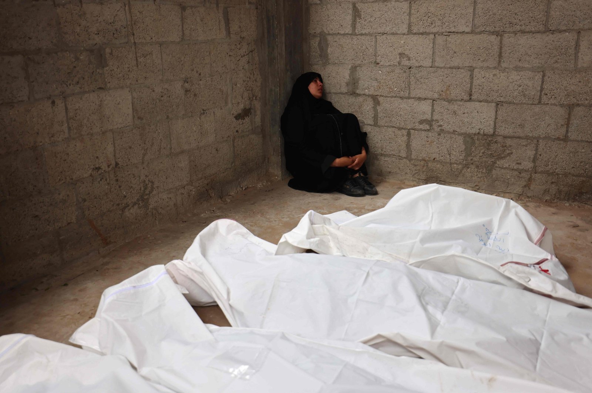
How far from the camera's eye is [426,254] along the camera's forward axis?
2.26 m

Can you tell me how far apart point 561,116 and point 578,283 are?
5.27 ft

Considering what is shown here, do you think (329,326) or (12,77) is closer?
(329,326)

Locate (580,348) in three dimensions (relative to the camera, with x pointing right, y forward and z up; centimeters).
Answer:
(89, 154, -48)

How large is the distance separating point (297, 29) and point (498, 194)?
2229 millimetres

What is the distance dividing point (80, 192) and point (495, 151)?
309 centimetres

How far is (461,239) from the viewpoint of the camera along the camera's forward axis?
7.63ft

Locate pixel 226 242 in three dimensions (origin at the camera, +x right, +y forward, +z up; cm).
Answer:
(-35, 248, -23)

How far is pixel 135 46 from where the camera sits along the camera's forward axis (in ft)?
10.2

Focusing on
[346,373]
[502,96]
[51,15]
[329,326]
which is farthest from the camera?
[502,96]

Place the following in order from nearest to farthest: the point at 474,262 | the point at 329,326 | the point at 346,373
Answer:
the point at 346,373, the point at 329,326, the point at 474,262

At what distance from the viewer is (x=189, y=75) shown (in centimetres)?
354

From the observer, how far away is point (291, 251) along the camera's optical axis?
246 cm

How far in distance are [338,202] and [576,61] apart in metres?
2.00

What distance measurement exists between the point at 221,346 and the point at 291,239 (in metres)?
0.91

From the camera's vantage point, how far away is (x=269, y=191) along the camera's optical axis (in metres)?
4.27

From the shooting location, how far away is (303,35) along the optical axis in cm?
446

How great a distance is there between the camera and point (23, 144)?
8.34ft

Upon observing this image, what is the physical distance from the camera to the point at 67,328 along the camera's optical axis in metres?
2.24

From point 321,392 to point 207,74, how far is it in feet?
9.43

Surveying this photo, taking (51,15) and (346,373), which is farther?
(51,15)

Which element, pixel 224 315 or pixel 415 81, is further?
pixel 415 81

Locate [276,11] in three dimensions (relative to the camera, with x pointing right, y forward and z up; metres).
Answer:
(-0.17, 4.15, 1.57)
